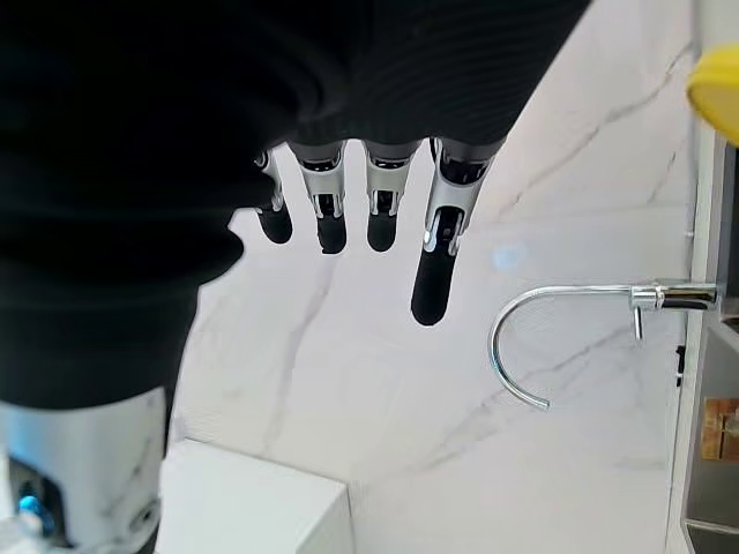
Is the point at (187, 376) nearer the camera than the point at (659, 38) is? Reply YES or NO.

NO

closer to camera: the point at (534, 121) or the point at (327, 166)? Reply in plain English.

Between the point at (534, 121) and the point at (327, 166), the one that comes first in depth is the point at (327, 166).

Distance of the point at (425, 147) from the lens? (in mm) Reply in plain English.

The point at (425, 147) is at a depth of 760 mm.

